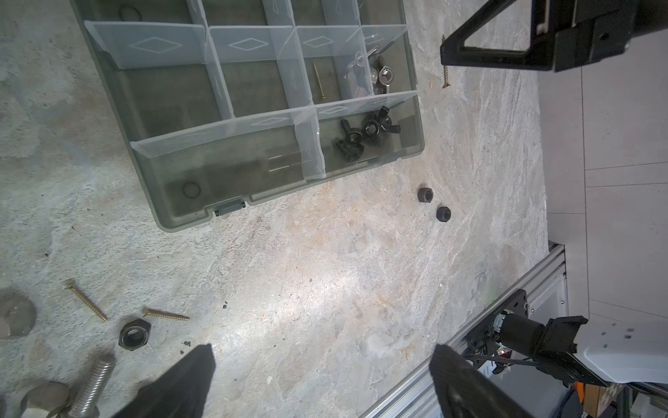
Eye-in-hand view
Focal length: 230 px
Operator: which way should the gripper go, right or left, to give the black hex nut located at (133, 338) more room? Return JSON.
Robot: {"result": "right"}
Operator: what's the camera-frame offset from the silver bolt located at (101, 378) to the black hex nut located at (133, 338) (left/right, up/down, forward/back)? Report lengths in centimeters. Positive means right and down and forward. Return JSON.
Robot: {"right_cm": 1.3, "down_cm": -2.3, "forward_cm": 1.8}
Operator: Is the claw hovering to the right of the brass screw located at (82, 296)? Return JSON.
Robot: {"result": true}
Operator: The silver bolt won't move. To reach it, does the brass screw go up or down in the image? Return JSON.
Robot: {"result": "down"}
Operator: Would 6 centimetres of travel straight ahead put the fingertips short of the brass screw? Return JSON.
Robot: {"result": true}
